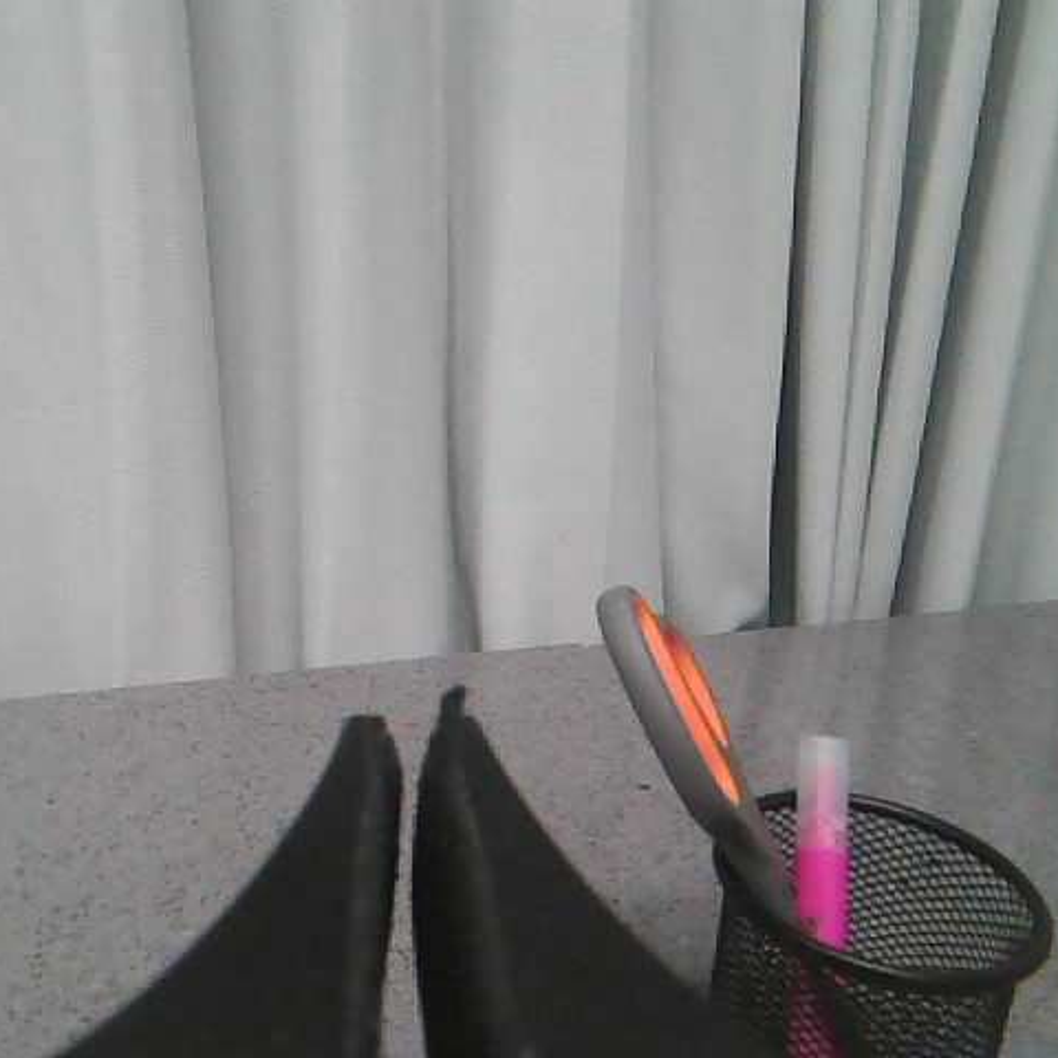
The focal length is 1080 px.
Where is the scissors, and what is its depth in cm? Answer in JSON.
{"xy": [673, 704], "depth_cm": 28.8}
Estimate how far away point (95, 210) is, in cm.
52.0
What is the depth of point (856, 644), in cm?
71.7
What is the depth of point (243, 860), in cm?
45.9
